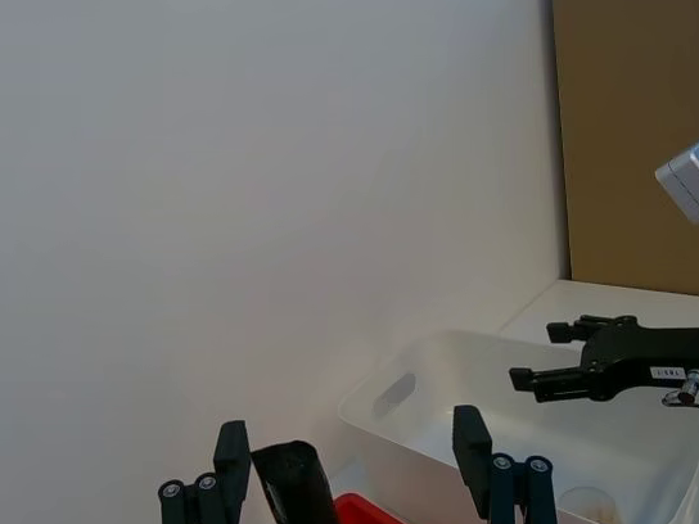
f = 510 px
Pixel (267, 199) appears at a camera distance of 49.2 centimeters.
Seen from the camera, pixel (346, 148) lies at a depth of 55.5 centimeters.
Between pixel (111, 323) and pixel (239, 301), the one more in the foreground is pixel (111, 323).
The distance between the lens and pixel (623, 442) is 52.3 centimeters.
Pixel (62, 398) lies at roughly 37.8 centimeters from the camera.
